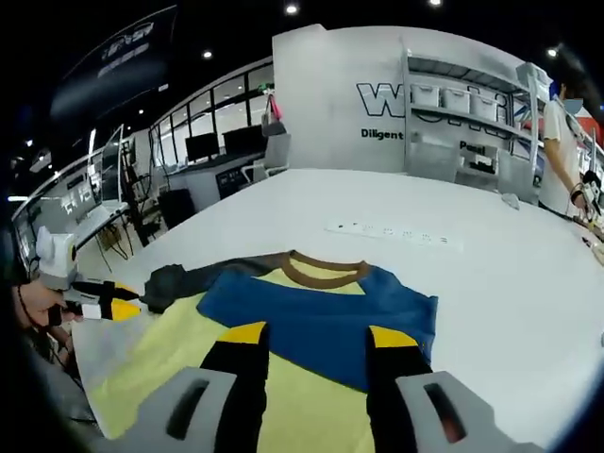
As seen in the photo, which lies farther from the camera: the surface at x=348, y=92 or the surface at x=195, y=123?
I'd go with the surface at x=195, y=123.
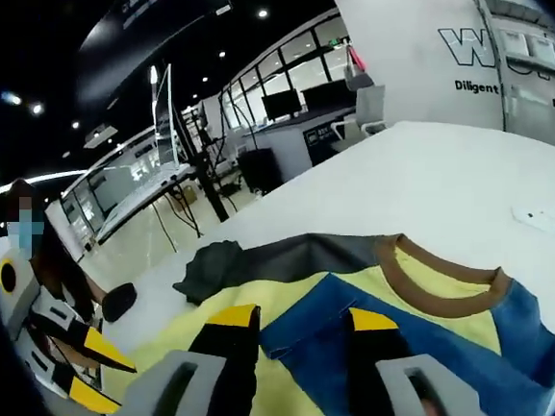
As seen in the photo, which lies farther from the camera: the surface at x=453, y=330 or the surface at x=400, y=92?
I'd go with the surface at x=400, y=92.
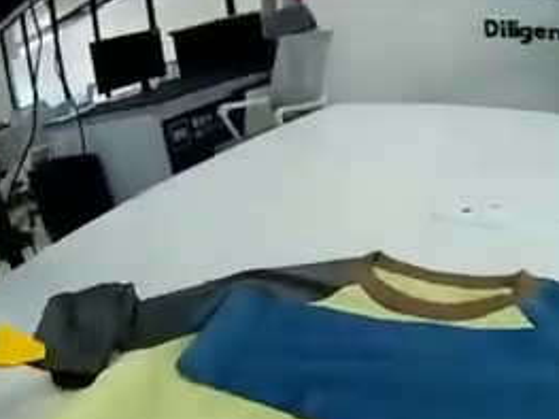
As seen in the photo, which lies farther from the camera: the surface at x=258, y=415 or the surface at x=353, y=56?
I'd go with the surface at x=353, y=56.
